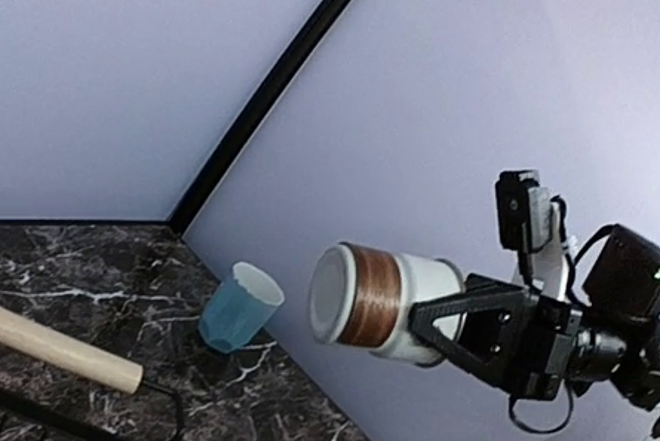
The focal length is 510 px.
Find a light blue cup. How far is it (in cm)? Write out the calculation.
Location: (248, 297)
Edges: (212, 348), (266, 273)
Apparent size = √((266 − 212)² + (348 − 273)²) = 92 px
True size ≈ 12.8 cm
Distance from the camera = focal length × true size ÷ apparent size = 510 × 12.8 ÷ 92 = 71.0 cm
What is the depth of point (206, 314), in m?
0.69
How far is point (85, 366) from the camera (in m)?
0.26
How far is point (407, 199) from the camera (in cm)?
78.8
